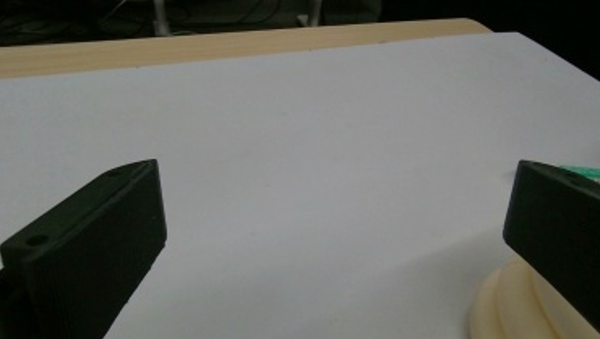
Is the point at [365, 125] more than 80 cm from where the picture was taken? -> no
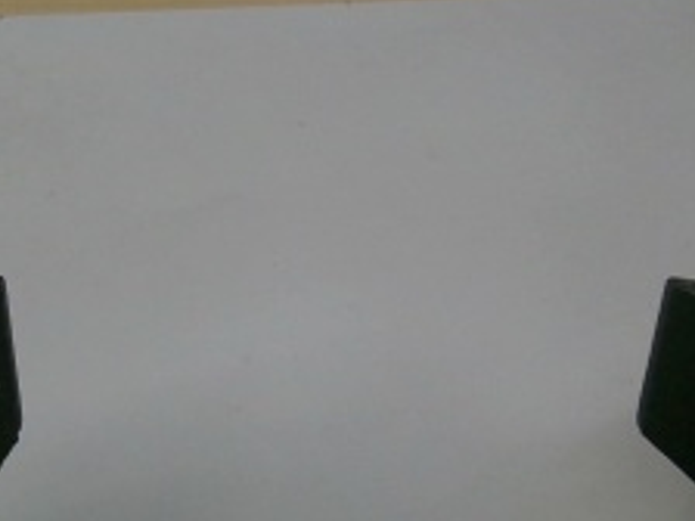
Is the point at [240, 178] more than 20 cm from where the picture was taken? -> yes
